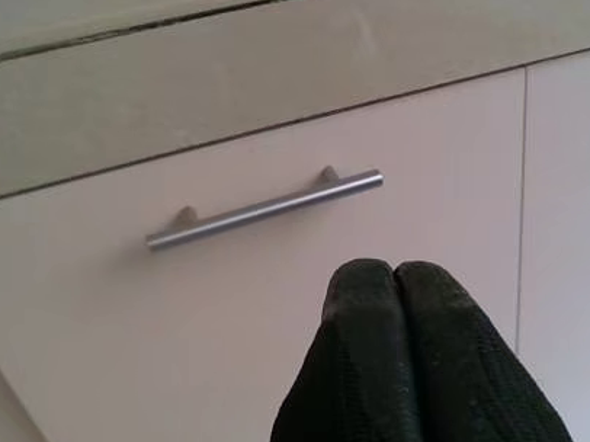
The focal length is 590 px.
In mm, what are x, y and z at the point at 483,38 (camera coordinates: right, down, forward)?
(115, -112, 355)

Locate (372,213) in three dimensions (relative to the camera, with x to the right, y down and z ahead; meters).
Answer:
(0.054, -0.005, 0.406)

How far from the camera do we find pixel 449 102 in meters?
0.376

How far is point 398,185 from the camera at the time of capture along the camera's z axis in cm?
40.0

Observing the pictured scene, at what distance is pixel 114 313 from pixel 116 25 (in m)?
0.183

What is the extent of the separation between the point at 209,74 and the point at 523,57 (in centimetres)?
19.9

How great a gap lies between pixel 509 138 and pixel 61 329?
0.324 m

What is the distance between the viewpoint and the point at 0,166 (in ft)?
1.075

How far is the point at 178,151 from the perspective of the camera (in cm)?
35.0

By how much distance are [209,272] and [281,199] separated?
0.252 feet

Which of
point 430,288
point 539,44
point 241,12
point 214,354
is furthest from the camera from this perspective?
point 214,354

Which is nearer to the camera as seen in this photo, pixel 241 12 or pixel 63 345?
pixel 241 12

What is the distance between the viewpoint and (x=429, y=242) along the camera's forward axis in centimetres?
43.4

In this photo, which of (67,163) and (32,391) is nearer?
(67,163)

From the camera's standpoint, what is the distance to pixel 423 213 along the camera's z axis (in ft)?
1.373

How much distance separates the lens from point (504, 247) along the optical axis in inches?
18.06

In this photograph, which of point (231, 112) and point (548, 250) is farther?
point (548, 250)

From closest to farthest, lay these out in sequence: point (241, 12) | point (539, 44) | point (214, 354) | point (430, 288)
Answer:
point (430, 288)
point (241, 12)
point (539, 44)
point (214, 354)

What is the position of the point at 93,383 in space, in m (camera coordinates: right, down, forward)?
(-0.138, 0.112, 0.423)

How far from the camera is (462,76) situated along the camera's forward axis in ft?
1.200

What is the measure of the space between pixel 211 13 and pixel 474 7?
0.502ft

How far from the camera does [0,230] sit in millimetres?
348

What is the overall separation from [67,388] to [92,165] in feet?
0.564
